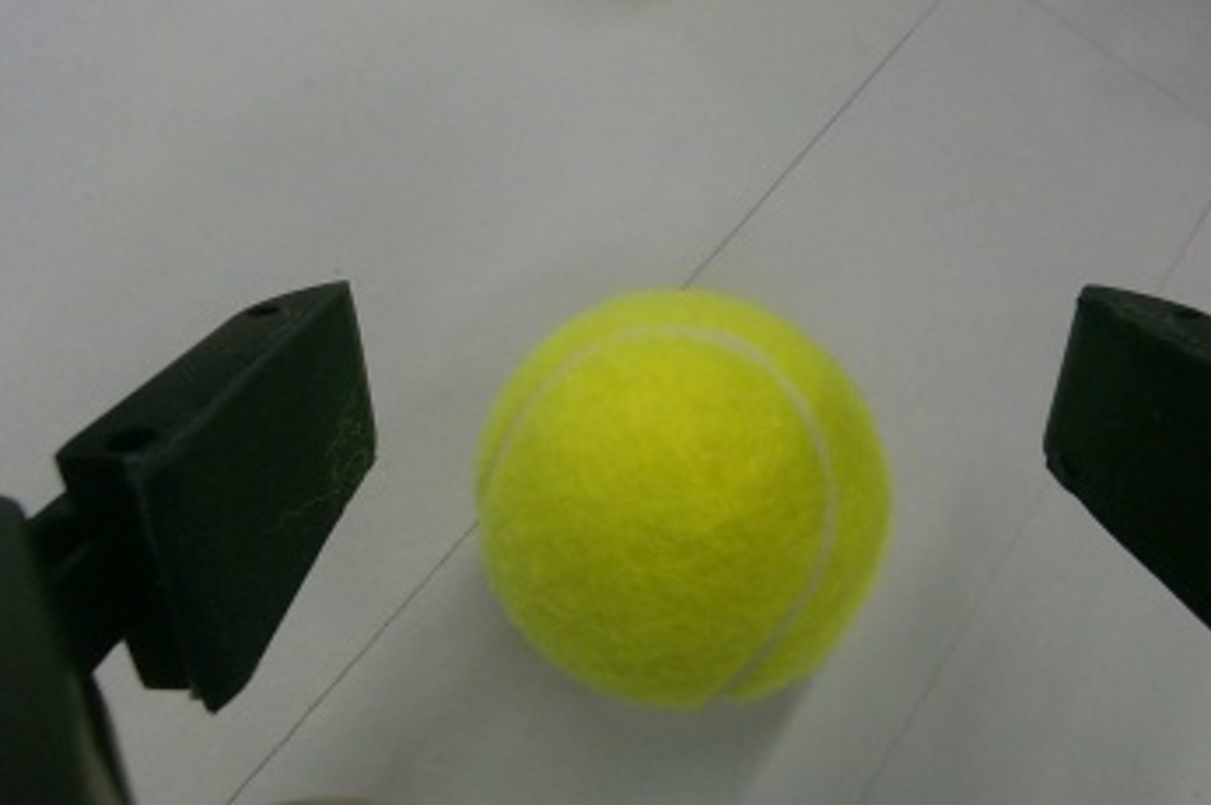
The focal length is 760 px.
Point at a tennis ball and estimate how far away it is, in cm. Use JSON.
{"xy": [684, 470], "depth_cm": 9.6}
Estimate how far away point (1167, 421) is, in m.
0.076
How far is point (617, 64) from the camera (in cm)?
19.2
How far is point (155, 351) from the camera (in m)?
0.153
